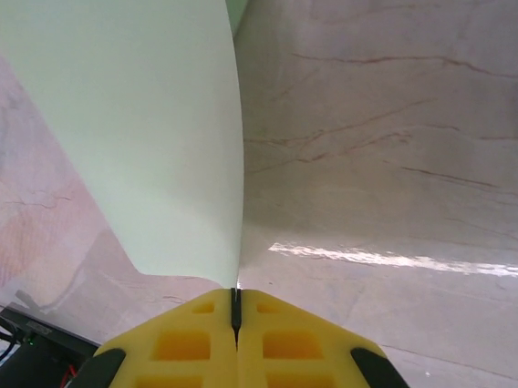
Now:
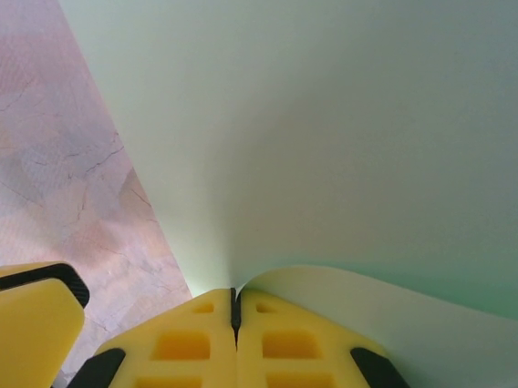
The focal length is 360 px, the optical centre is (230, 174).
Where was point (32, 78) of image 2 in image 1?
out of view
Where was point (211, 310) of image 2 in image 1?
on the gripper
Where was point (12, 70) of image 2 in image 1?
out of view
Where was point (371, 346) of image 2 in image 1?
on the gripper
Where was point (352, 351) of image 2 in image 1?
on the gripper
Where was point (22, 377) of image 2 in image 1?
out of view
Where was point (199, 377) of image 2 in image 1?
on the gripper
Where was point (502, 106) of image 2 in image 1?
out of view
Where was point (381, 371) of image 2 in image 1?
on the gripper
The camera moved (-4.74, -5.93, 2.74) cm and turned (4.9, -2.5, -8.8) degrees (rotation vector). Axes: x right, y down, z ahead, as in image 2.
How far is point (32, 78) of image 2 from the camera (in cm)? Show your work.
Same point in image 1: out of view, so can't triangulate
Estimated depth ≈ 11.1 cm
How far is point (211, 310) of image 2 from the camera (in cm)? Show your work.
Same point in image 1: it moves with the camera, so can't triangulate
Estimated depth ≈ 8.0 cm
